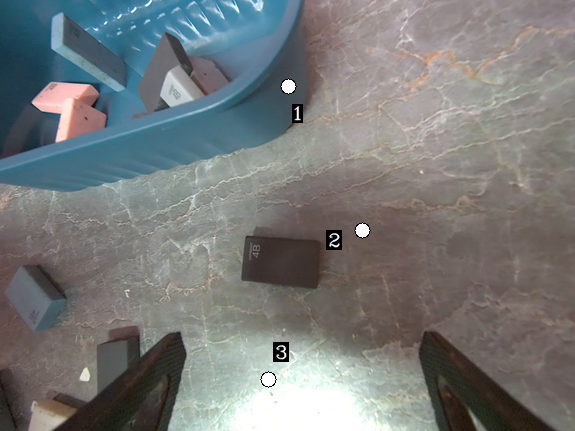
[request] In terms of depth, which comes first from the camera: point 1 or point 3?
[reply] point 1
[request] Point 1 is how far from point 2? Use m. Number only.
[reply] 0.082
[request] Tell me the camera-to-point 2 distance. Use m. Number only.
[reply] 0.137
